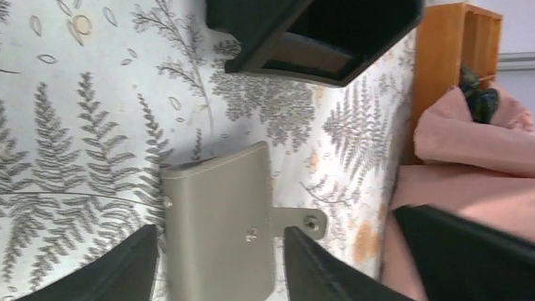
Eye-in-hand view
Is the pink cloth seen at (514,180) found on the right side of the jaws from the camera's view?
yes
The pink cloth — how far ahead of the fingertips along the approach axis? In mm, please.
167mm
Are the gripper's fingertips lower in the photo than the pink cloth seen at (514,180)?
yes
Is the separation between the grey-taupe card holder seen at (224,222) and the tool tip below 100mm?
yes
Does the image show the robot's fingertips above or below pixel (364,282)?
above
